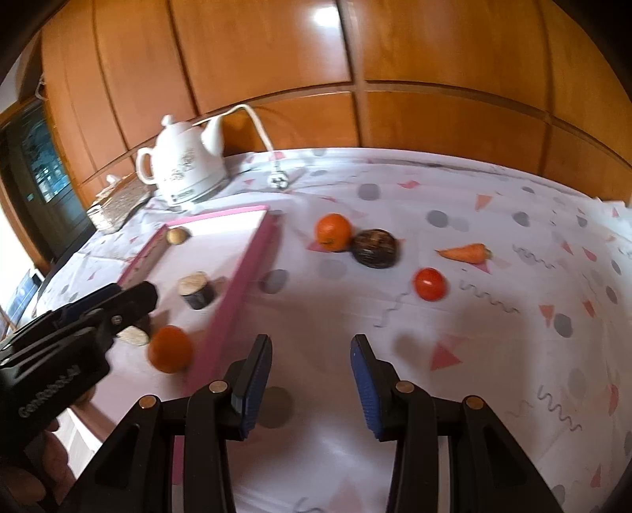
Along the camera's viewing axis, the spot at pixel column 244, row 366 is nine centimetres out.
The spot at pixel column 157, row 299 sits thirteen centimetres from the camera.
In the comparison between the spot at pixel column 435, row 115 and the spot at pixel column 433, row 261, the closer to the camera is the spot at pixel column 433, row 261.
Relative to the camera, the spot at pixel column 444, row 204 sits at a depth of twenty-eight centimetres.
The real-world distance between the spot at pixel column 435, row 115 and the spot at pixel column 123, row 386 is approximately fifty-eight centimetres.
